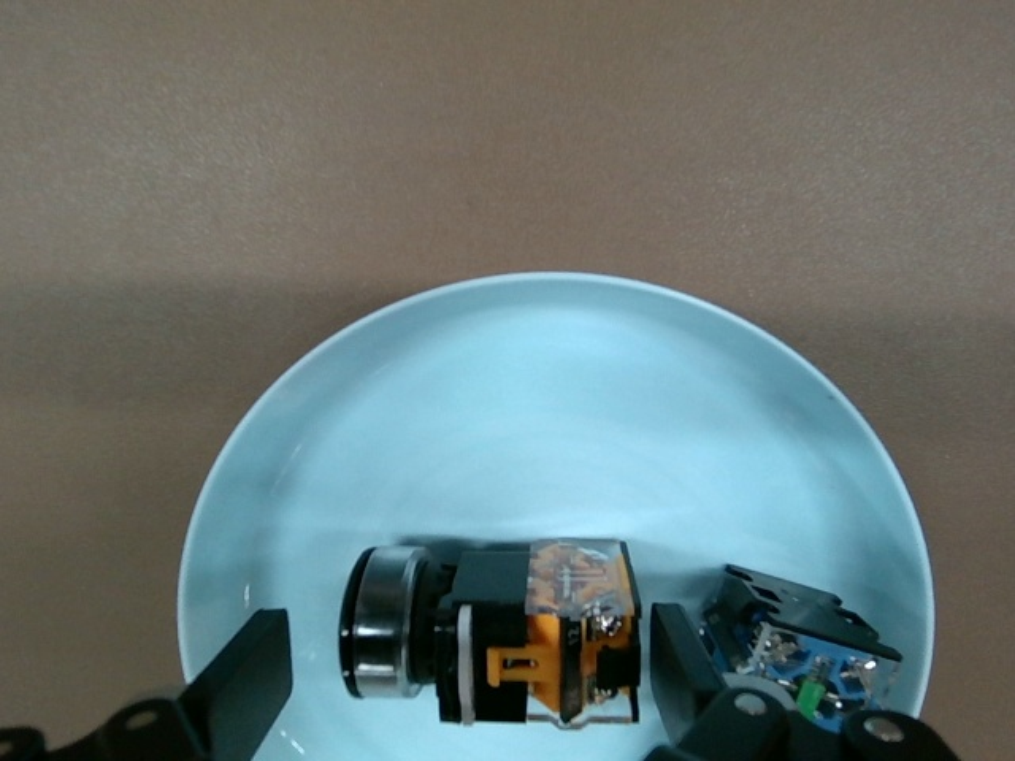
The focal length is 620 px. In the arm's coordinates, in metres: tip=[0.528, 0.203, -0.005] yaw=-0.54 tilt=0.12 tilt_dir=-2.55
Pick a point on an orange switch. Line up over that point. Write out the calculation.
Orange switch: pixel (500, 638)
Where the gripper would land: (474, 619)
Offset right in the picture: about 0.010 m
Offset up in the picture: about 0.014 m, ignoring height (the point only appears below the landing spot because of the viewpoint)
Picture right, in the arm's axes = (cos(yaw), sin(yaw)) = (cos(-0.54), sin(-0.54)) = (0.858, -0.514)
Picture up, in the arm's axes = (-sin(yaw), cos(yaw)) = (0.514, 0.858)
Move = offset right * picture right + offset up * picture up = 0.010 * (0.858, -0.514) + 0.014 * (0.514, 0.858) = (0.016, 0.007) m
Target = tip + move = (0.528, 0.203) + (0.016, 0.007) = (0.544, 0.210) m
Distance to move = sqrt(0.016^2 + 0.007^2) = 0.017 m
Lined up before moving (within 0.02 m)? 0.017 < 0.02, so yes
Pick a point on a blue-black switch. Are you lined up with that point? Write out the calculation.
Blue-black switch: pixel (795, 655)
Where the gripper would land: (474, 619)
Offset right in the picture: about 0.076 m
Offset up in the picture: about 0.005 m, ignoring height (the point only appears below the landing spot because of the viewpoint)
Picture right, in the arm's axes = (cos(yaw), sin(yaw)) = (cos(-0.54), sin(-0.54)) = (0.858, -0.514)
Picture up, in the arm's axes = (-sin(yaw), cos(yaw)) = (0.514, 0.858)
Move = offset right * picture right + offset up * picture up = 0.076 * (0.858, -0.514) + 0.005 * (0.514, 0.858) = (0.068, -0.035) m
Target = tip + move = (0.528, 0.203) + (0.068, -0.035) = (0.596, 0.168) m
Distance to move = sqrt(0.068^2 + (-0.035)^2) = 0.076 m
Lined up (within 0.02 m)? 0.076 >= 0.02, so no
